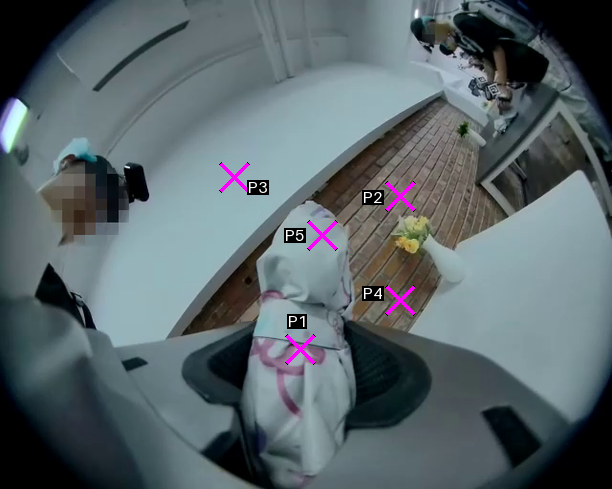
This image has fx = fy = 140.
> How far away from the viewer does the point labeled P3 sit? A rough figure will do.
59 cm
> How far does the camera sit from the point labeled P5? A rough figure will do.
8 cm
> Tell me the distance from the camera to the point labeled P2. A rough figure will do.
61 cm
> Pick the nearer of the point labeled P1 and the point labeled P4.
the point labeled P1
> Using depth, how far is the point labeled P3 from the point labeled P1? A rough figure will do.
74 cm
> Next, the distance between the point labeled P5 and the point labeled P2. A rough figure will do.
73 cm
